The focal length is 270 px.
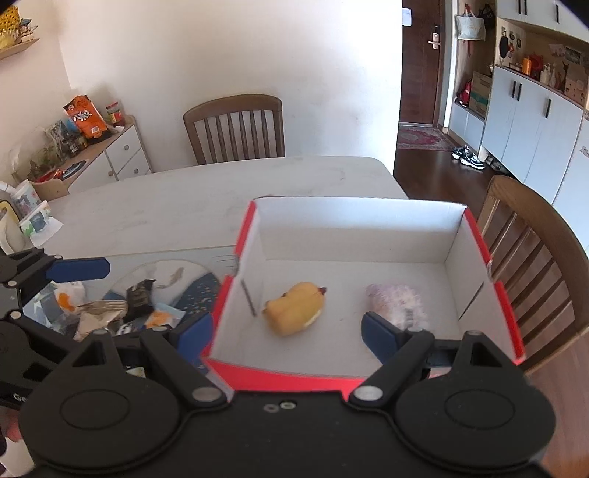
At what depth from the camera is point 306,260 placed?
0.401m

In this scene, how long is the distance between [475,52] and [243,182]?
110.21 inches

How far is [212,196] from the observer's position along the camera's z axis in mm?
550

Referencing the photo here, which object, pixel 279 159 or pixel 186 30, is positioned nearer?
pixel 279 159

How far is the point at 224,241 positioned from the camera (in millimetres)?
454

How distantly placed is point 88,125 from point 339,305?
128.8 cm

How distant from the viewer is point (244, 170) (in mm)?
614

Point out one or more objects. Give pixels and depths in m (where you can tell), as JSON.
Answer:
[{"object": "clear printed packet", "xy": [399, 303]}, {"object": "yellow toy duck", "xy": [295, 306], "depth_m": 0.301}, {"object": "box", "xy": [485, 282], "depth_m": 0.243}]

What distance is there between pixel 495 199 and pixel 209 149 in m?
1.194

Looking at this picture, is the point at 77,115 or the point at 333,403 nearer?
the point at 333,403

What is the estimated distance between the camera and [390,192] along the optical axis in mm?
509

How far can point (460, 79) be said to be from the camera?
1.958 meters

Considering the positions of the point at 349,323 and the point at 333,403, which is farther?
the point at 349,323

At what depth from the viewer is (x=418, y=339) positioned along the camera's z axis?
0.082 metres

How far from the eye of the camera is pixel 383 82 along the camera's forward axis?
40.03 inches

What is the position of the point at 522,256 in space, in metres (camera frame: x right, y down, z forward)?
(1.392, 0.021, 1.200)

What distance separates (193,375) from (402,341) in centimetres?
7.3

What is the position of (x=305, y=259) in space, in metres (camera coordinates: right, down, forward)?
(0.024, 0.010, 0.400)
